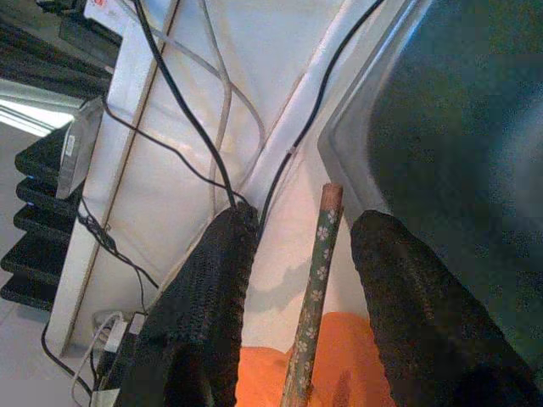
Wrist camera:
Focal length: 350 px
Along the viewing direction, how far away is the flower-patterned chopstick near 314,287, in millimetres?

109

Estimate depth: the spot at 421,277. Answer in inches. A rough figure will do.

3

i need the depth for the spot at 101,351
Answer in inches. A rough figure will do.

25

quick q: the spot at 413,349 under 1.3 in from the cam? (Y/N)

N

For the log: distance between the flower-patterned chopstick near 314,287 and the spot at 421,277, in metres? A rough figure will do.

0.04

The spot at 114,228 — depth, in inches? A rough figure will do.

21

